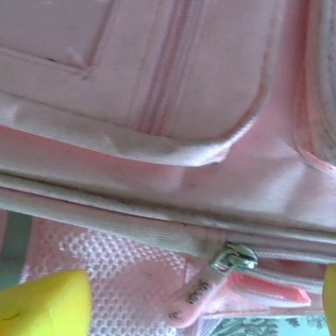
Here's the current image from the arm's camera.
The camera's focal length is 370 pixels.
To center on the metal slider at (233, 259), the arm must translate right.
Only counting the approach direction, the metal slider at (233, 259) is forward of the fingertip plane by 0.03 metres.
